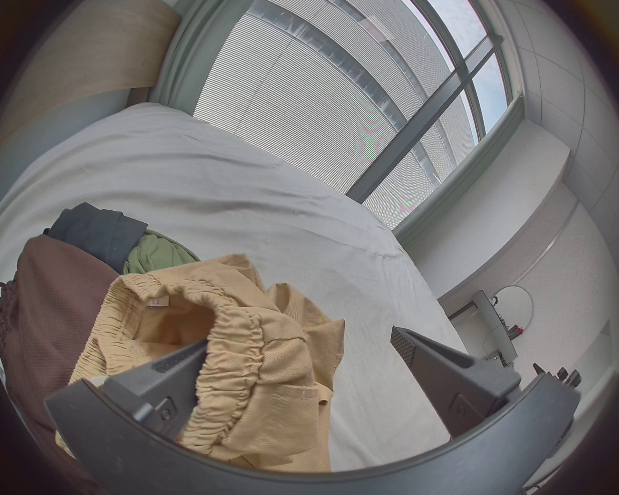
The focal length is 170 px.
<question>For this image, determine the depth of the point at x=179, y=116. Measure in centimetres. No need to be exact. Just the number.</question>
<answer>51</answer>
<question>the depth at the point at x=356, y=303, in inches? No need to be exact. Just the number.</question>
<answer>16</answer>
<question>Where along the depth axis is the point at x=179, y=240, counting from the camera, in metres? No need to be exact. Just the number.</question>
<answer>0.23</answer>
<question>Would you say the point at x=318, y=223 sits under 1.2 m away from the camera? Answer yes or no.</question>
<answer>yes</answer>
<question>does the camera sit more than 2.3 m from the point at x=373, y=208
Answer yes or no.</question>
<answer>no</answer>
